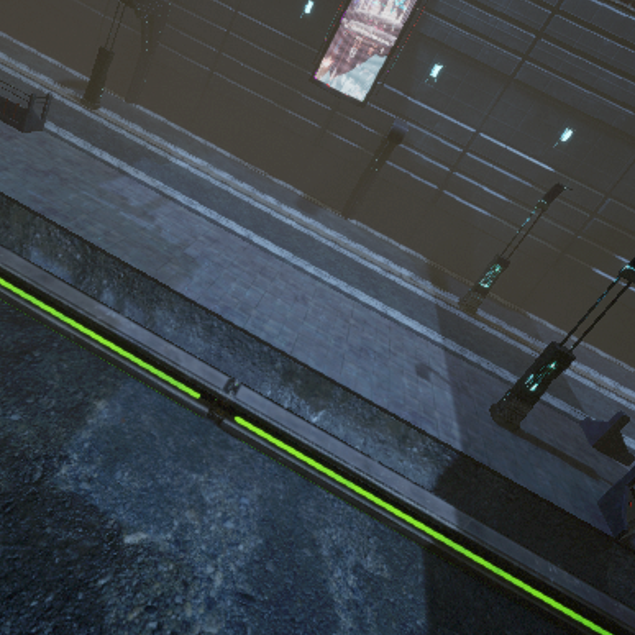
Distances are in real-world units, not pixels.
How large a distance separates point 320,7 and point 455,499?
20.1m

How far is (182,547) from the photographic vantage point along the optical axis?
26.7 ft

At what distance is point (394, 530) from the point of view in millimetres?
11000

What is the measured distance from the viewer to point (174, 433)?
988 centimetres

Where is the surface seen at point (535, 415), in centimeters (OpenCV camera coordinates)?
(603, 269, 1633)

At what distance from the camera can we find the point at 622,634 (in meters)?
11.5

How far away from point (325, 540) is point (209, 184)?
545 inches

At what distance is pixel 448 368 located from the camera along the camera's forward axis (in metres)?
16.1

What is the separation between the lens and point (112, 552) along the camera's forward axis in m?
7.47

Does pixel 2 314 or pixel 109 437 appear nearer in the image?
pixel 109 437

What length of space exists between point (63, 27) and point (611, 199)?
26.5m

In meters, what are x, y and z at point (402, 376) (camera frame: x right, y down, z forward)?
(2.08, 1.45, 14.15)

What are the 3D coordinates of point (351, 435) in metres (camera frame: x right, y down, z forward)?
(0.67, 2.56, 12.16)

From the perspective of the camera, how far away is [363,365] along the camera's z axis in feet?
44.5

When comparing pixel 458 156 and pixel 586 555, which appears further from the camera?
pixel 458 156

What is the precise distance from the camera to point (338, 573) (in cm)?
942

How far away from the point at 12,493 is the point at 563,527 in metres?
11.2

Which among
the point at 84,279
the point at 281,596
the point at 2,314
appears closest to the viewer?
the point at 281,596

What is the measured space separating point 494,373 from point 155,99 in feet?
64.3

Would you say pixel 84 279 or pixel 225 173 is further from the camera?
pixel 225 173

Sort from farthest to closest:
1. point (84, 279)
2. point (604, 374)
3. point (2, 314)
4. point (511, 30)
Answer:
point (604, 374)
point (511, 30)
point (84, 279)
point (2, 314)

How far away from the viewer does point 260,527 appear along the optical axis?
9260 millimetres

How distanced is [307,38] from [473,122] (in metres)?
8.14
